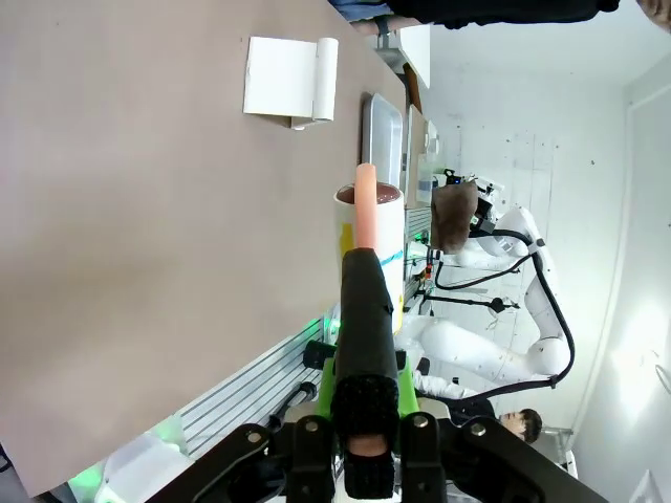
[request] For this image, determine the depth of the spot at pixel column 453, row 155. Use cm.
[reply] 368
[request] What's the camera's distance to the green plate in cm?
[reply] Green plate not visible.
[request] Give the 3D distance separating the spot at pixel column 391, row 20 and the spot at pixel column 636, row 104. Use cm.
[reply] 341
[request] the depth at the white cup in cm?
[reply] 23
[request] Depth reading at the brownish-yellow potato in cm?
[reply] No brownish-yellow potato in this image.
